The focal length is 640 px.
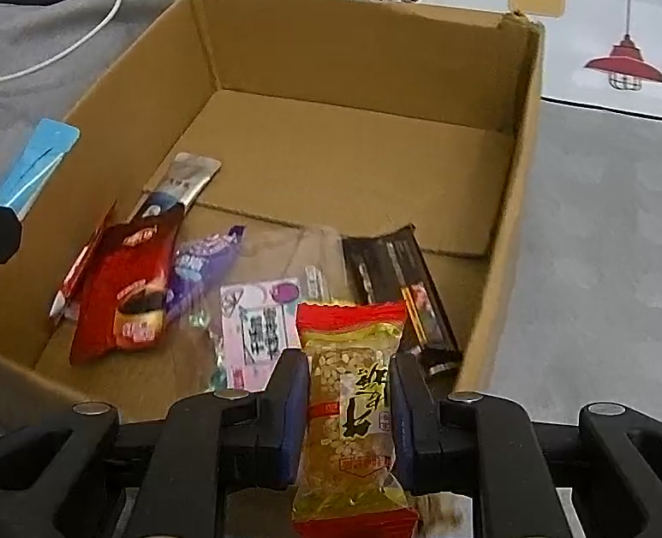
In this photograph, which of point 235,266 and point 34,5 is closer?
point 235,266

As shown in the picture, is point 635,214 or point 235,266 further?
point 635,214

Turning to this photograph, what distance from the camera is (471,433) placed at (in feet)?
0.317

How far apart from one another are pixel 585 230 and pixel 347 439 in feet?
1.224

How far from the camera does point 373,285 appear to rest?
0.384 meters

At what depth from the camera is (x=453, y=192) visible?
1.457 feet

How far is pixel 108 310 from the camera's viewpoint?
378 mm

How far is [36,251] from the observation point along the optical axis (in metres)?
0.379

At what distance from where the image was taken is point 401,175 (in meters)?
0.463

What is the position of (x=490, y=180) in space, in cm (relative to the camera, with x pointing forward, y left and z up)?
(44.7, -11.4, 6.3)

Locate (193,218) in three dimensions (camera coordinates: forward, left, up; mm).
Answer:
(458, 100, 36)

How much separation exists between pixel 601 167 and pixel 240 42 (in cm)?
31.5

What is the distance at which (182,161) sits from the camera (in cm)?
48.6

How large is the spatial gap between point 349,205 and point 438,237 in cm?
6.9

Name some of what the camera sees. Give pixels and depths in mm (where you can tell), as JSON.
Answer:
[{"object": "dark bar", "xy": [400, 277], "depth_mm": 384}, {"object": "red packet", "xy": [124, 294], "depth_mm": 382}, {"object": "open cardboard box", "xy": [515, 157]}, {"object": "red-and-yellow peanut snack", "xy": [351, 415], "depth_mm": 132}]

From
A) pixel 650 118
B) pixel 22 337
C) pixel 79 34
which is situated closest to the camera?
pixel 22 337

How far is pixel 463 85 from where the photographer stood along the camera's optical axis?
0.456 m

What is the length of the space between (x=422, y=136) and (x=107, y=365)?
28.6 cm
